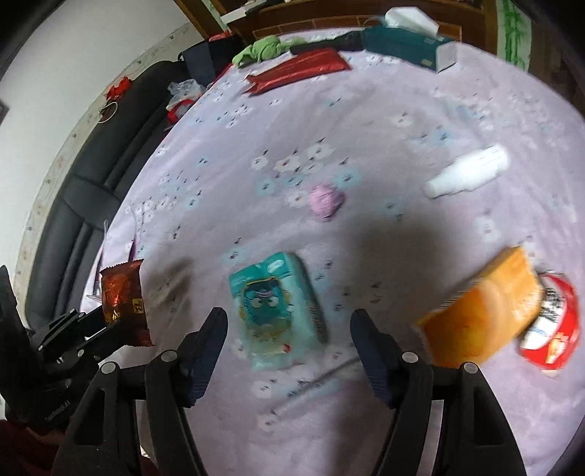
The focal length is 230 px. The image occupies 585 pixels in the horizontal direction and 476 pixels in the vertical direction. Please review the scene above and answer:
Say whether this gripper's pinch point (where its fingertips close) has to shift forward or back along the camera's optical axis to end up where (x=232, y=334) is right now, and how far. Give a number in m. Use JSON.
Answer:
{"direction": "forward", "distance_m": 0.043}

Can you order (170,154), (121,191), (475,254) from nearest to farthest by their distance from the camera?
(475,254), (170,154), (121,191)

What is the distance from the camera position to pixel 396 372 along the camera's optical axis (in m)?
0.066

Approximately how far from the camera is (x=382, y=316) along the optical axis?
13.8cm

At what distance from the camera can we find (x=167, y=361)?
2.73 inches

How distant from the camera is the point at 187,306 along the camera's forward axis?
0.653 feet

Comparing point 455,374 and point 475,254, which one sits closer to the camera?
point 455,374

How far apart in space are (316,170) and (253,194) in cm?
6.6

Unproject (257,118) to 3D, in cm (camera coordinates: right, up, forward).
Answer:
(-4.2, 18.4, 26.9)

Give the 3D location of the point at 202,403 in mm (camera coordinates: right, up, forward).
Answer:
(-78, -135, 158)

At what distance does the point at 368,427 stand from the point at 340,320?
83mm

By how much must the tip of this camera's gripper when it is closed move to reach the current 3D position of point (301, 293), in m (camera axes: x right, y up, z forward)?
(0.008, 0.009, 0.019)

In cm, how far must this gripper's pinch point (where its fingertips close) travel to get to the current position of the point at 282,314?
1.6

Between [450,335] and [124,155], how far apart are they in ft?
4.219

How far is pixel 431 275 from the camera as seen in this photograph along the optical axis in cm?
13.4

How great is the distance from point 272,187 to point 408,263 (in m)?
0.139

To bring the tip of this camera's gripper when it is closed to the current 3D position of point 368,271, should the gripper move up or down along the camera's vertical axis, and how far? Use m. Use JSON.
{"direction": "up", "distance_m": 0.023}

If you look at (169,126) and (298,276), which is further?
(169,126)

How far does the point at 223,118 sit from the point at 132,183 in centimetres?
92.8

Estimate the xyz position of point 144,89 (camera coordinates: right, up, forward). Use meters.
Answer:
(-0.747, 0.845, 0.749)

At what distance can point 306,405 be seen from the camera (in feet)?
0.433

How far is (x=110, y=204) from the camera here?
82.9 cm

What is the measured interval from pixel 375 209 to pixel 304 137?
4.64 inches

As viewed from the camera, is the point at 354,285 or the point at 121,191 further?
the point at 121,191

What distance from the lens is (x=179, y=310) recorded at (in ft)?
0.663

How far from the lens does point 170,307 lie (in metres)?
0.208

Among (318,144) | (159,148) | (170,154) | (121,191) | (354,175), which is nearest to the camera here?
(354,175)
